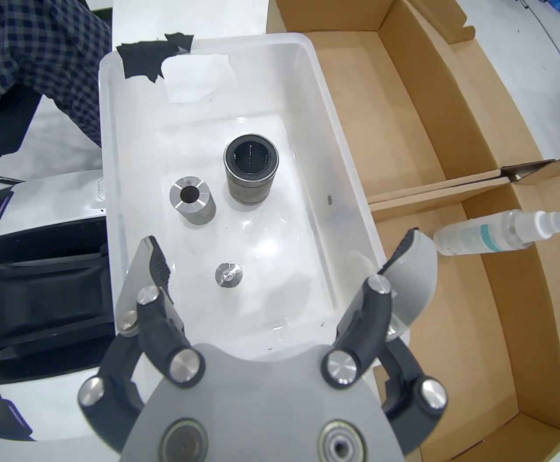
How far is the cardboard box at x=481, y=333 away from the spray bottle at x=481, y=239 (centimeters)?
15.1 centimeters

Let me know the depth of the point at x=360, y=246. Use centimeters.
17.9 centimeters

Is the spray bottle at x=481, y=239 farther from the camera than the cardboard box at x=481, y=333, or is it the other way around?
the cardboard box

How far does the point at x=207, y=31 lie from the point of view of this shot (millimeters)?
315 millimeters

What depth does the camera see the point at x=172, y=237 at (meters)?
0.244 meters

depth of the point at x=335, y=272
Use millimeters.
245 millimeters

